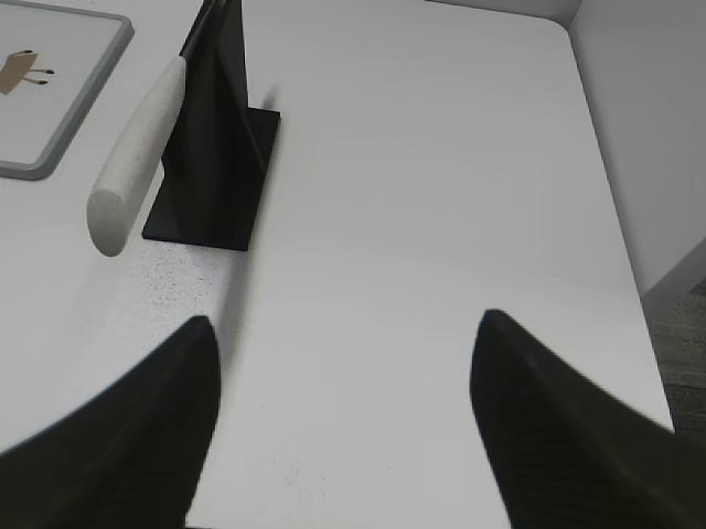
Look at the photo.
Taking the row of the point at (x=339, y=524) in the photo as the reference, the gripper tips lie above it.
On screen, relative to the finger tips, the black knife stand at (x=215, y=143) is higher.
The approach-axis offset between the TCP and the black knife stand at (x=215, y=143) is 294mm.
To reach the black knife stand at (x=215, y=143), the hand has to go left.
